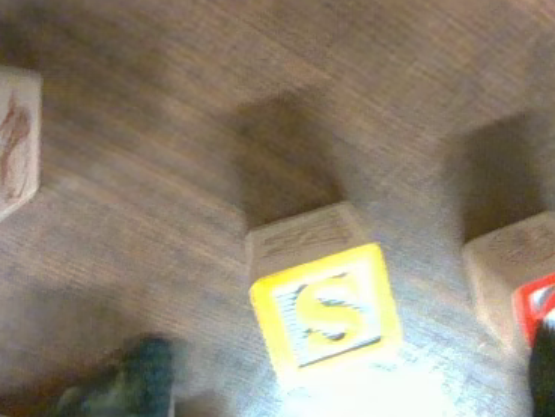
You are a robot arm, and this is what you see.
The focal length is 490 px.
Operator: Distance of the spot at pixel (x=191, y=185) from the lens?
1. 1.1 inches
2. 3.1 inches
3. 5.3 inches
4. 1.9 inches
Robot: 3. 5.3 inches
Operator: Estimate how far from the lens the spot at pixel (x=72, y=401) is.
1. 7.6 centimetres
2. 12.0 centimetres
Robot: 1. 7.6 centimetres
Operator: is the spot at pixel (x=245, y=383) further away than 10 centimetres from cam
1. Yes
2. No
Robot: 1. Yes
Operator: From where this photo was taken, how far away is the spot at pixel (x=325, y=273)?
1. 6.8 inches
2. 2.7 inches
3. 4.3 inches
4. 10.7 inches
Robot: 3. 4.3 inches
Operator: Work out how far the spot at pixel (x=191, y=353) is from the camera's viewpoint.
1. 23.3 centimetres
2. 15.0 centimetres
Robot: 2. 15.0 centimetres
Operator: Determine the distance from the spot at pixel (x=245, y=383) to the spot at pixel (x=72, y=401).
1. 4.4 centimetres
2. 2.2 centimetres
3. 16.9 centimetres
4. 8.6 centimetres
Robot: 4. 8.6 centimetres
